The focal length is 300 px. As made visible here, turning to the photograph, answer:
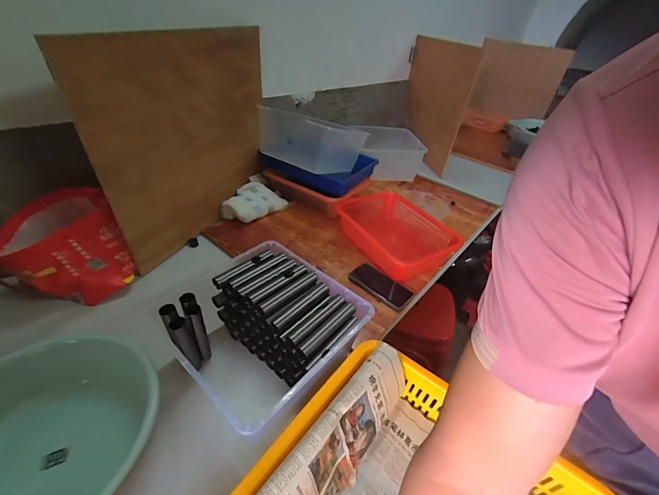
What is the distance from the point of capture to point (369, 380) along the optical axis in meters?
0.48

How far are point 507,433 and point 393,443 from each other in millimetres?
367

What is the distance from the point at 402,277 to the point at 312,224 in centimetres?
33.8

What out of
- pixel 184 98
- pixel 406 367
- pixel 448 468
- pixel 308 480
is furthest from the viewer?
pixel 184 98

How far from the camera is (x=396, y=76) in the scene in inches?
60.05

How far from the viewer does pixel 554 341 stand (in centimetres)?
18.7

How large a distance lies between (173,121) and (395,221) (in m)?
0.71

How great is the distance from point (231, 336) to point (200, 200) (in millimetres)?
441

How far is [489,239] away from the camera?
1.13 metres

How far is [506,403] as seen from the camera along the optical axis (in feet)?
0.67

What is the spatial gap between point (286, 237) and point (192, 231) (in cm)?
27.2

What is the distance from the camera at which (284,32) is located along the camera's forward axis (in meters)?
0.68

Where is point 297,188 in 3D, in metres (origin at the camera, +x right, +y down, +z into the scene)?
(-0.106, -0.192, 0.991)

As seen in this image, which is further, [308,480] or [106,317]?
[106,317]

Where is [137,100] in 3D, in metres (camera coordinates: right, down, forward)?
(-0.391, -0.300, 0.619)

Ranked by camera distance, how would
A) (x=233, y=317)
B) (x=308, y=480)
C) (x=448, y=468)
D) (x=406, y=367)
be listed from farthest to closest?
(x=233, y=317) → (x=406, y=367) → (x=308, y=480) → (x=448, y=468)

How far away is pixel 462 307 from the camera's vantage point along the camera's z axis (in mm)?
1409

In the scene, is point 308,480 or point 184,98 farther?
point 184,98

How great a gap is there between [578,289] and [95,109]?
29.35 inches

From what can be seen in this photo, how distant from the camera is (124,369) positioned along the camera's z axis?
1.790 ft

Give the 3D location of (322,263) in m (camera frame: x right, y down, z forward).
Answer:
(-0.020, 0.045, 0.832)

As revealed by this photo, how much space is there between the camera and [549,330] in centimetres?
19.0

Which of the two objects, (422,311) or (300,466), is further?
(422,311)
